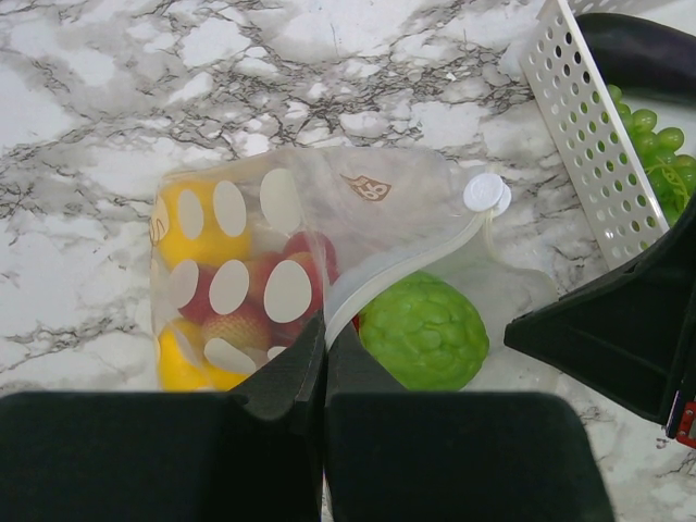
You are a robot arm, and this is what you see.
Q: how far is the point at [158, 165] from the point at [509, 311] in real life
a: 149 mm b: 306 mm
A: b
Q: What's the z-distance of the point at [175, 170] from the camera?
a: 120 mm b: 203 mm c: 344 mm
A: c
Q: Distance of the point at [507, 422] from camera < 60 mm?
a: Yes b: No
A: a
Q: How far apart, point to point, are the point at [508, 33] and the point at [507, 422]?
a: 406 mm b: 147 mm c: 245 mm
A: a
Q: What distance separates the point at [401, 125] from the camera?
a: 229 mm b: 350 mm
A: b
